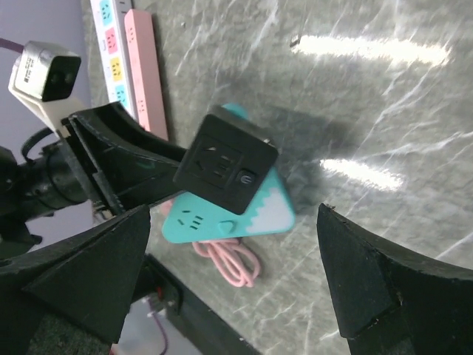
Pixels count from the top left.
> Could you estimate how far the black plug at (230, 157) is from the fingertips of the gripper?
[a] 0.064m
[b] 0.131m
a
